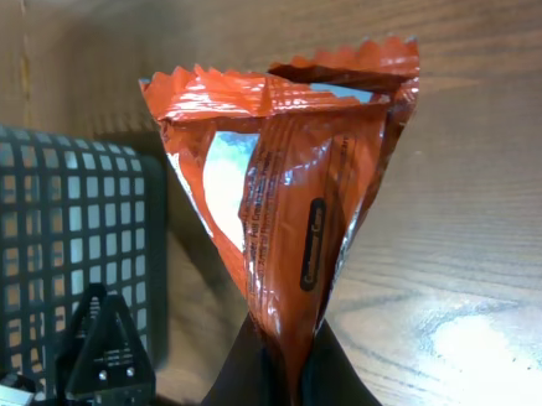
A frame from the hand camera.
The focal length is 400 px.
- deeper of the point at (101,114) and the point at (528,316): the point at (101,114)
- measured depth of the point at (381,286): 38.5 centimetres
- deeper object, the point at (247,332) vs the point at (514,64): the point at (514,64)
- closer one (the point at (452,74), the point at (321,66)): the point at (321,66)
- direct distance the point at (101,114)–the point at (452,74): 54.9 centimetres
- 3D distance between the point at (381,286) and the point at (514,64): 22.0 centimetres
